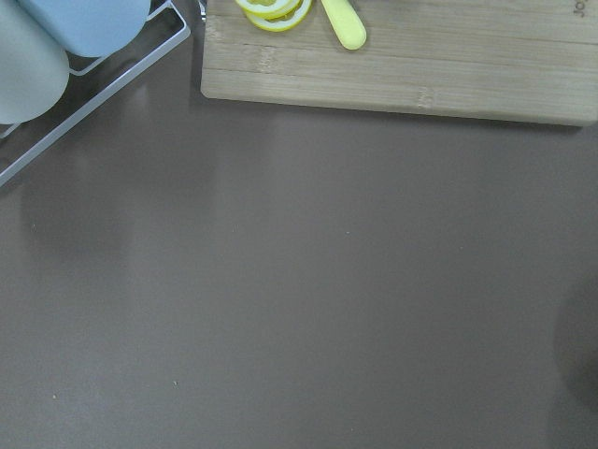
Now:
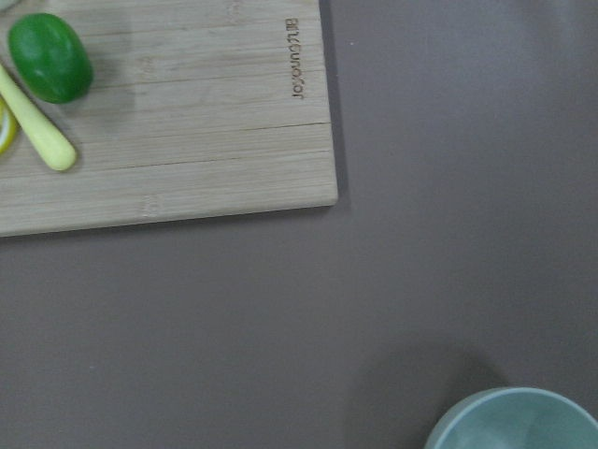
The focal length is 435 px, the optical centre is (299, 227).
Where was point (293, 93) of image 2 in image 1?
[575, 9]
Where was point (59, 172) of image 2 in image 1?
[347, 51]
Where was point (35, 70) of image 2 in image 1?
out of view
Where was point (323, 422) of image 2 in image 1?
[538, 316]
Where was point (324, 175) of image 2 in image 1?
[589, 95]
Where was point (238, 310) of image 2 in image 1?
[481, 206]
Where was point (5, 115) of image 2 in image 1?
out of view
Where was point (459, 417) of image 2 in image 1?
out of view
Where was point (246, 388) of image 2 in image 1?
[476, 275]
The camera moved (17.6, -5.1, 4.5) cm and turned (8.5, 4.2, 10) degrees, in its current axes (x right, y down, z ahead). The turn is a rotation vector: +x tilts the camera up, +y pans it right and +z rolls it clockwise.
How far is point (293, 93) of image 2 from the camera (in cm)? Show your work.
Match in image 1: (575, 9)
Lens distortion: small
Without the rotation = (575, 9) rotated by (-8.5, -4.2, -10) degrees = (485, 54)
Disparity in x = 485 - 293 = 192 px
Pixels from centre = 485 - 299 = 186 px
Depth = (focal length * move right - pixels from centre * move ahead) / disparity = (435 * 17.6 - 186 * 4.5) / 192 = (7656 - 837) / 192 = 6819 / 192 = 35.5 cm
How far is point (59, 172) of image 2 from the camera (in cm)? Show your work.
Match in image 1: (347, 51)
Lens distortion: small
Without the rotation = (347, 51) rotated by (-8.5, -4.2, -10) degrees = (289, 120)
Disparity in x = 289 - 59 = 230 px
Pixels from centre = 289 - 299 = -10 px
Depth = (focal length * move right - pixels from centre * move ahead) / disparity = (435 * 17.6 - (-10) * 4.5) / 230 = (7656 - (-45)) / 230 = 7701 / 230 = 33.5 cm
